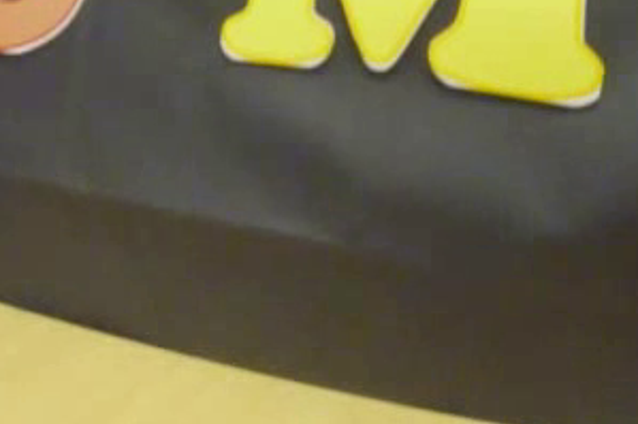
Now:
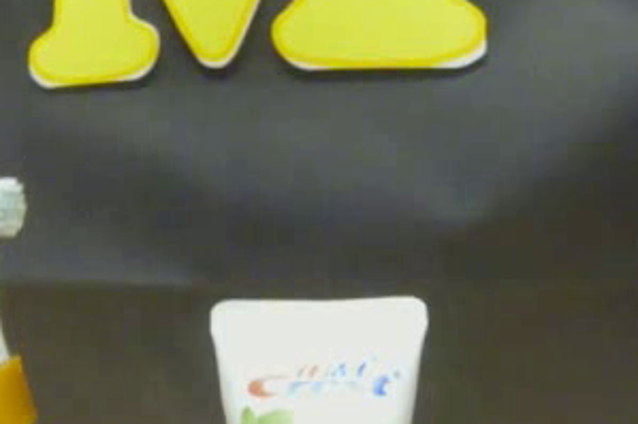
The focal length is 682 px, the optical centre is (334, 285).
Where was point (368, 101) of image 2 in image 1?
[497, 121]
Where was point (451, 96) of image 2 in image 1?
[565, 129]
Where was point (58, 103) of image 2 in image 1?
[240, 74]
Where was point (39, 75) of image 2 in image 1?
[227, 48]
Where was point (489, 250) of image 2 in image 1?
[574, 261]
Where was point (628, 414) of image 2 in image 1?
out of view
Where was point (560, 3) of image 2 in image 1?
out of view
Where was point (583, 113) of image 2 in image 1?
out of view
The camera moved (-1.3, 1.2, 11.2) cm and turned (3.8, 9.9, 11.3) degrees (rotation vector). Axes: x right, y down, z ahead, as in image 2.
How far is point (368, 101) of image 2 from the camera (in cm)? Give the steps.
In image 1: (497, 121)
Lens distortion: too large to triangulate
Estimated depth ≈ 47.4 cm
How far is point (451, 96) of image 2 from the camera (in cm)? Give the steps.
In image 1: (565, 129)
Lens distortion: too large to triangulate
Estimated depth ≈ 46.2 cm
